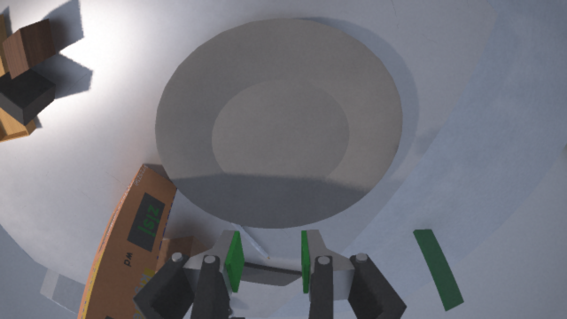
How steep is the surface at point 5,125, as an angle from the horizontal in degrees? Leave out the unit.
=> 1
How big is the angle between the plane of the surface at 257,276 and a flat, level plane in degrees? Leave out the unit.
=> 0
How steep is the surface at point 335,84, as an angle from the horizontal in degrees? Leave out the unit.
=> 21
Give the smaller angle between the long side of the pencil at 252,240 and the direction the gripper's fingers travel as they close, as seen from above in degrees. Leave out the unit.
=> 73
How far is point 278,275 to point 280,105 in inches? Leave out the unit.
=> 12
